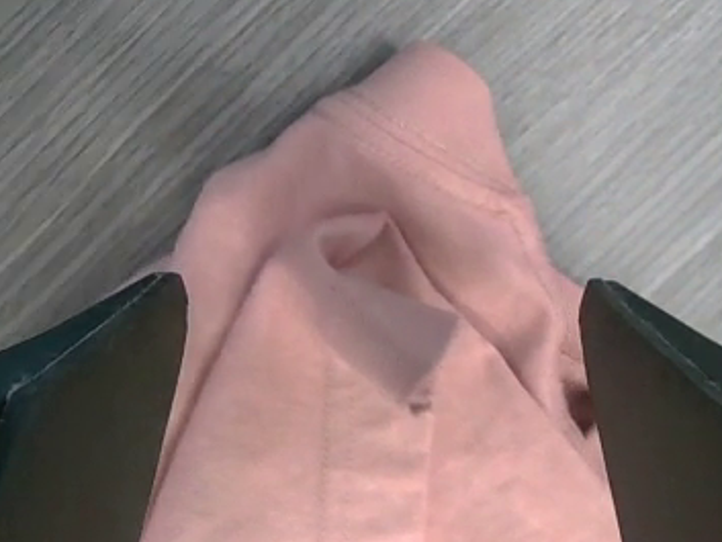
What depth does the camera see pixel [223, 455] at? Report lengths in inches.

I'd say 7.6 inches.

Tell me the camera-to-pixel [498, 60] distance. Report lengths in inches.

Maybe 7.6 inches.

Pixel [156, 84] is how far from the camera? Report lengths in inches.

That's 7.3 inches.

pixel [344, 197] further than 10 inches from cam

No.

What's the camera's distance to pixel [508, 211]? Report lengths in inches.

7.4 inches.

